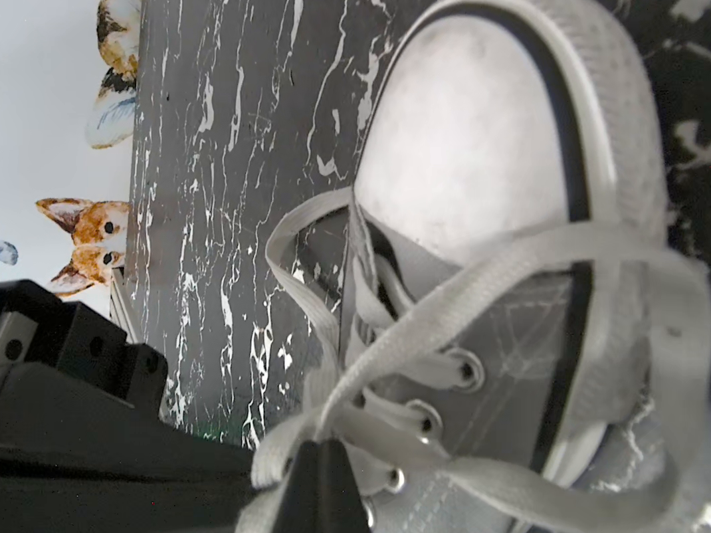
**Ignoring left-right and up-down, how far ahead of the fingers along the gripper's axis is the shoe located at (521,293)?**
1.2 cm

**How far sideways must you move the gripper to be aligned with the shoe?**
3.5 cm right

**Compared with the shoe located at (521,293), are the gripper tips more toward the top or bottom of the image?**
bottom

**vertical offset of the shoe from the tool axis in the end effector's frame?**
3.3 cm up

